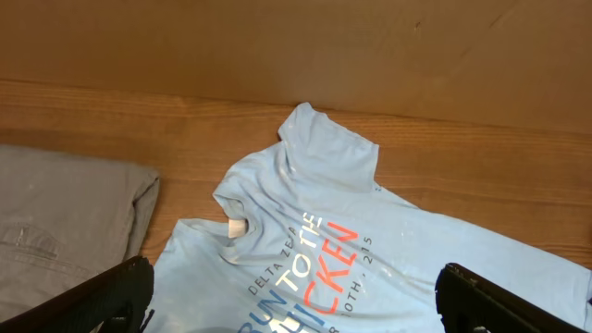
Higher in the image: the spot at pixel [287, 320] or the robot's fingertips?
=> The robot's fingertips
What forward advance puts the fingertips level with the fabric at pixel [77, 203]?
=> Roughly 25.4 cm
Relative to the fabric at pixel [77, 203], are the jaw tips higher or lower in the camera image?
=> Lower
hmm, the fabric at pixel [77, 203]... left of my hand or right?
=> Left
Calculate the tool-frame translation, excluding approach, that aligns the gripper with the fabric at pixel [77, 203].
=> Left by 28.6 cm, down by 13.9 cm
